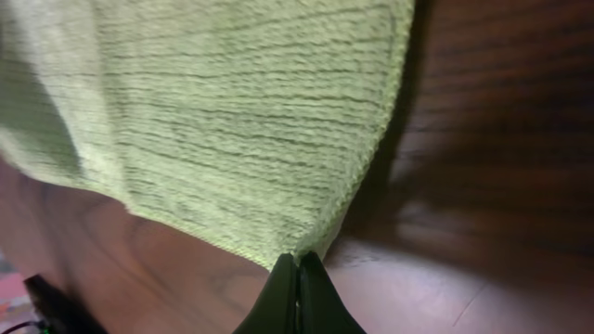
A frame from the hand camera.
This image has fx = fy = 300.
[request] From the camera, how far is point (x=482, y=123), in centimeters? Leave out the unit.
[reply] 6.9
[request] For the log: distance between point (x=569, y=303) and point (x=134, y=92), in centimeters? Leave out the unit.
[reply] 17.7
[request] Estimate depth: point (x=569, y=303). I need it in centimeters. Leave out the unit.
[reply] 7.0
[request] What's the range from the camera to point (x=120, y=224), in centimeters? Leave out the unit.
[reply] 22.1
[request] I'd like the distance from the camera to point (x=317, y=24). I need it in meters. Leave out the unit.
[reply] 0.084
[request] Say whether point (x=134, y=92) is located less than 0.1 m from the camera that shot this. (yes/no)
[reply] No
